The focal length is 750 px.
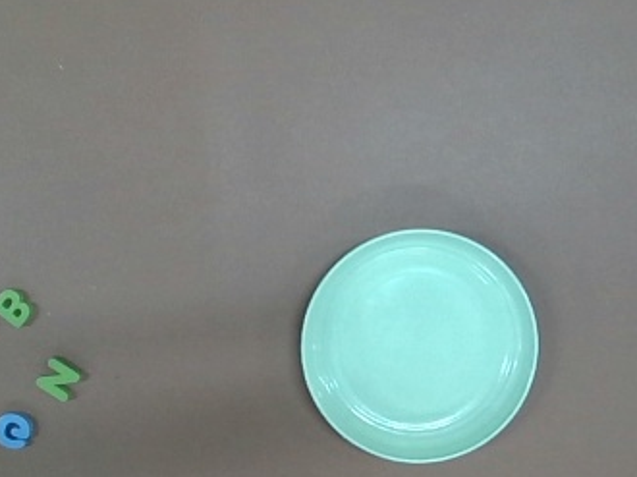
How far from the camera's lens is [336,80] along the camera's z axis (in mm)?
639

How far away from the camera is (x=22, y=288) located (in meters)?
0.652

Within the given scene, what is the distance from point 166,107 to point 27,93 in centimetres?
11.9

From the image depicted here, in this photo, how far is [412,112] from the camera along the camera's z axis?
63.8 cm

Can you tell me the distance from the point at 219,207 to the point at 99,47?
168mm

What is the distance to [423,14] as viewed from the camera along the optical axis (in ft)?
2.082

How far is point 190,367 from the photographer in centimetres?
64.9

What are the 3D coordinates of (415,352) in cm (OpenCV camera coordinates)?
(8.4, 9.9, 64.0)

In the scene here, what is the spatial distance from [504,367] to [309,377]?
168 mm

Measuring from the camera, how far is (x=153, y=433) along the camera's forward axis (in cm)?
65.2

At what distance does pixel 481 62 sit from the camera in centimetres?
63.4

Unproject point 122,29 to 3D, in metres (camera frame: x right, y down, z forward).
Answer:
(-0.165, -0.175, 0.643)

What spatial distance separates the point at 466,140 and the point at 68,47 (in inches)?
13.59

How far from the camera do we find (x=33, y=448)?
656mm

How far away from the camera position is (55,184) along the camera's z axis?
649 millimetres

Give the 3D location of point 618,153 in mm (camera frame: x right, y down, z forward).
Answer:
(254, -72, 632)

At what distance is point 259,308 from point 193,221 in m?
0.093

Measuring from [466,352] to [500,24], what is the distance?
278 mm
